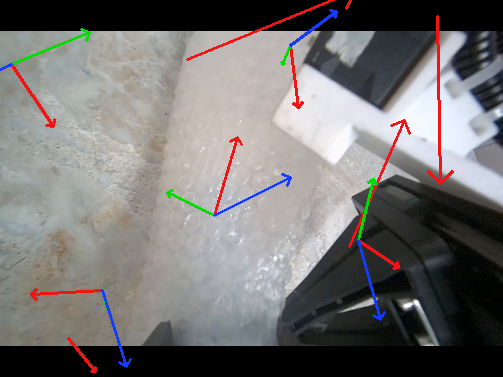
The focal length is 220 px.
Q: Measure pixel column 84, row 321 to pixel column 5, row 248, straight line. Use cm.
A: Approx. 4.9 cm
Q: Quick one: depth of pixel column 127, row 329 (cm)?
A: Approx. 10.7 cm
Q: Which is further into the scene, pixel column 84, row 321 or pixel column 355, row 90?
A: Pixel column 84, row 321
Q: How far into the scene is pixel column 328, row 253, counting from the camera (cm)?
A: Approx. 11.6 cm
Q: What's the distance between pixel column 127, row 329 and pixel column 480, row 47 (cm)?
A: Approx. 17.9 cm
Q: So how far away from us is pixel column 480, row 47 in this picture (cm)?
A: Approx. 7.8 cm
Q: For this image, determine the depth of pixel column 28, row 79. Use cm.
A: Approx. 10.6 cm
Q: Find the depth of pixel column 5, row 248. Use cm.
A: Approx. 8.8 cm
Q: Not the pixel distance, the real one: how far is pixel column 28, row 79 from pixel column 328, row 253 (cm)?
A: Approx. 18.1 cm
